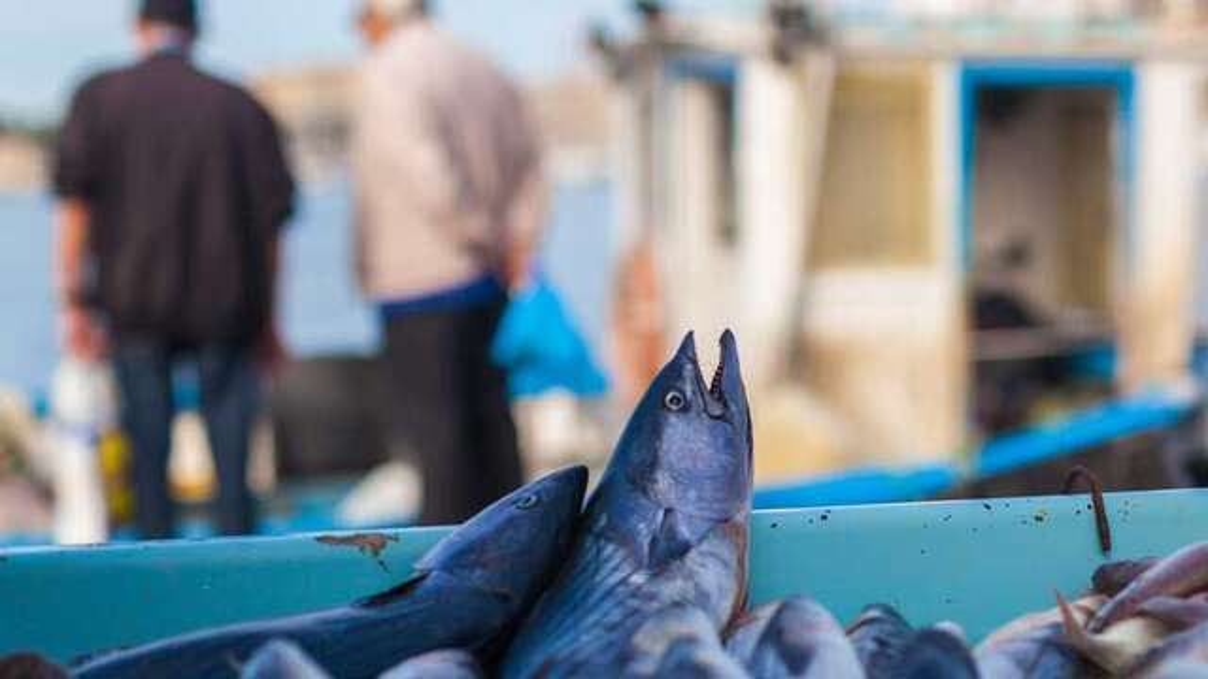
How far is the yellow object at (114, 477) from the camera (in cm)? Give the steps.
Endpoints: (111, 428), (120, 526)
Real span ≈ 36.9 cm
Span in the image = √((120 - 111)² + (526 - 428)²) = 98 px
Focal length ≈ 1550 px
Depth = focal length × real span / span in the image = 1550 × 36.9 / 98 = 583.6 cm
